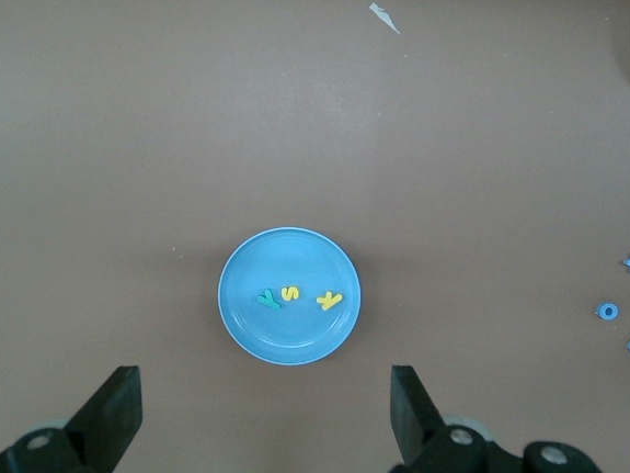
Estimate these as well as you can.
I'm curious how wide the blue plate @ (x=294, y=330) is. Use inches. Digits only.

7.8

